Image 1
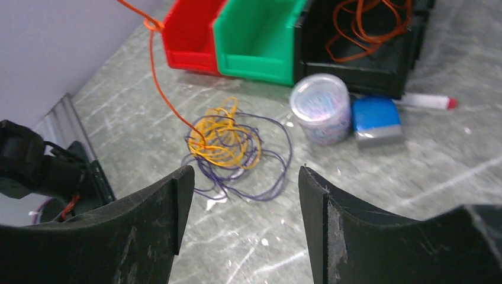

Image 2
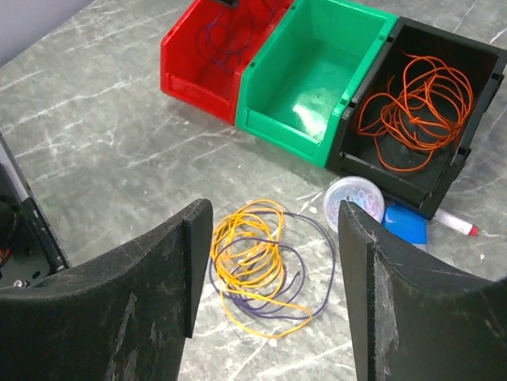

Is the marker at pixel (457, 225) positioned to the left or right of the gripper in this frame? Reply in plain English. To line up with the marker at pixel (457, 225), the gripper must shift right.
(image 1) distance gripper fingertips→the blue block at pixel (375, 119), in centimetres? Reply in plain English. The blue block at pixel (375, 119) sits 17.1 cm from the gripper's fingertips.
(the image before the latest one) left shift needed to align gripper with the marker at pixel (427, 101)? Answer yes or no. no
